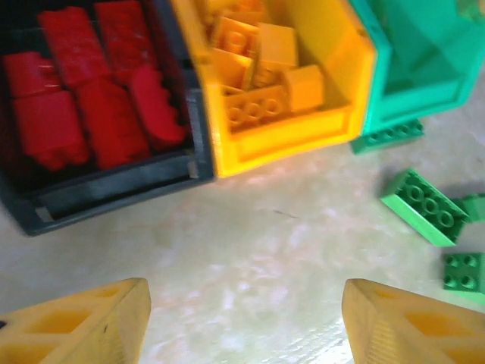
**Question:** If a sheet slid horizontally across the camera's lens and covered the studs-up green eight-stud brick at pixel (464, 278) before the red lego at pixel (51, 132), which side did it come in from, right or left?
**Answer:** right

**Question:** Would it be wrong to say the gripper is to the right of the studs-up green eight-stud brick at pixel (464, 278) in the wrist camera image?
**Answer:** yes

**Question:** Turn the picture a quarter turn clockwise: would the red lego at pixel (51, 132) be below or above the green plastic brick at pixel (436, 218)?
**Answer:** above

